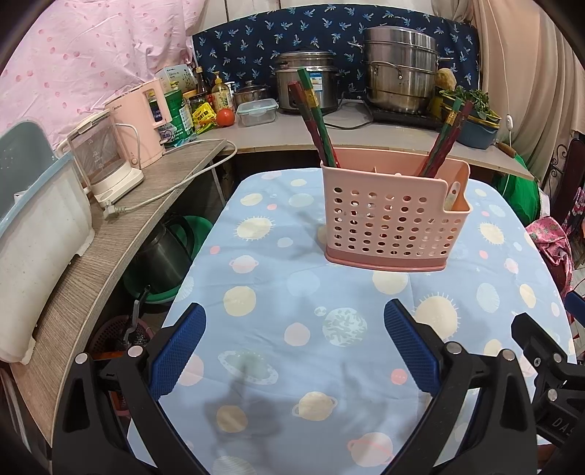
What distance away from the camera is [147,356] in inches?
2.45

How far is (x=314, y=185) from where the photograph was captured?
0.469 metres

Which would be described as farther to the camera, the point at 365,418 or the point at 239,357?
the point at 239,357

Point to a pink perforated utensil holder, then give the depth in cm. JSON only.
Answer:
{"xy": [391, 219], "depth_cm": 23.7}

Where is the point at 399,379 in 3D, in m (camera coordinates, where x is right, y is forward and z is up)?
(0.113, 0.185, -0.152)

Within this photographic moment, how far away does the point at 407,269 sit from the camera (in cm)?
28.2

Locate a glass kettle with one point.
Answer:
(106, 161)

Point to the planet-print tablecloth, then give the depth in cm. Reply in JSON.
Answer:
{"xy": [293, 278], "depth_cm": 30.3}

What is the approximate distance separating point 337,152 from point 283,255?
16.6 cm

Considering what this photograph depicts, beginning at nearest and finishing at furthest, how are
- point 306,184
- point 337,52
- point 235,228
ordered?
point 235,228
point 306,184
point 337,52

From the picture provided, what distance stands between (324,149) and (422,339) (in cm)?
18.6

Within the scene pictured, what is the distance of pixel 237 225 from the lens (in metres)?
0.400

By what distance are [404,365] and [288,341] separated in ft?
0.448

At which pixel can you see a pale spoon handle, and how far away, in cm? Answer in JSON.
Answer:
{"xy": [453, 196], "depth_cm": 24.1}

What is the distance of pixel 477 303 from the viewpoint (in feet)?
0.729

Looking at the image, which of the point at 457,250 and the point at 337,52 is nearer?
the point at 457,250

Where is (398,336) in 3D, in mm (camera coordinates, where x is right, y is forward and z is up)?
(51, 93, -48)

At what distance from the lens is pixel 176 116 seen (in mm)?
604

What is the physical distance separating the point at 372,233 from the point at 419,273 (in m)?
0.100

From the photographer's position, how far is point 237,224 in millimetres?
402

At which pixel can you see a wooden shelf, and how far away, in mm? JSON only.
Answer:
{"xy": [110, 238], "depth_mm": 310}

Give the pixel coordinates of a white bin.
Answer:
(40, 234)

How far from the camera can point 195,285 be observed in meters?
0.310
